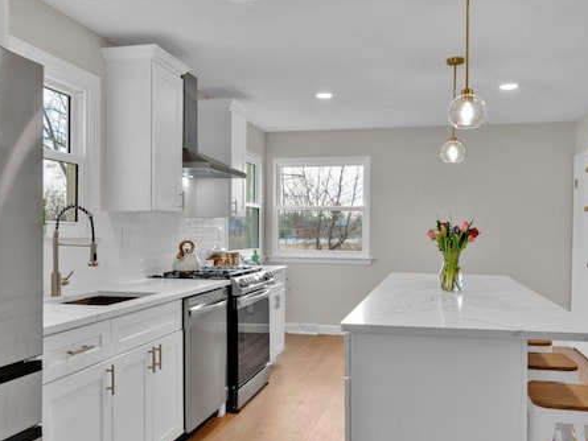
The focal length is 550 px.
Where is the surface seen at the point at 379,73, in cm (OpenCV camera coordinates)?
(66, -113, 416)

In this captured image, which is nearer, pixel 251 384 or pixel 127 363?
pixel 127 363

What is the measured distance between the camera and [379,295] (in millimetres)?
2955

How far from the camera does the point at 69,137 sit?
3.21 metres

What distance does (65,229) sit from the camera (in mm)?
3045

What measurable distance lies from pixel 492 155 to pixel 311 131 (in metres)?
2.11

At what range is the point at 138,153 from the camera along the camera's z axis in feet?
11.1

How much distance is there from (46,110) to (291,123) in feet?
11.3

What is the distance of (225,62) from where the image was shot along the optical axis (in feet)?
12.9

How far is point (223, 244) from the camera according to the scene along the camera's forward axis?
541cm

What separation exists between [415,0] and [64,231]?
7.40ft

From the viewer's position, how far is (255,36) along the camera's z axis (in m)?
3.40

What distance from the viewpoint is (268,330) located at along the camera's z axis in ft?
15.1

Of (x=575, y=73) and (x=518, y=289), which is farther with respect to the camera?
(x=575, y=73)

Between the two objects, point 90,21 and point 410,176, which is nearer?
point 90,21

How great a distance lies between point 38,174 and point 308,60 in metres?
2.54

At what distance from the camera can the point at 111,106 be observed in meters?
3.42

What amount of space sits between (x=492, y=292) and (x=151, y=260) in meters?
2.30

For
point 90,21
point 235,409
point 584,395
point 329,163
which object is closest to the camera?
point 584,395

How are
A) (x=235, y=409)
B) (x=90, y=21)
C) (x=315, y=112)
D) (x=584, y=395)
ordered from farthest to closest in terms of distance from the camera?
(x=315, y=112)
(x=235, y=409)
(x=90, y=21)
(x=584, y=395)

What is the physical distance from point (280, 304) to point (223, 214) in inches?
41.7

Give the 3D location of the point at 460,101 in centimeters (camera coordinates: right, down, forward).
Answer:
(79, -57, 257)

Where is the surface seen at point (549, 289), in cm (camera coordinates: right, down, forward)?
(280, 76, 595)
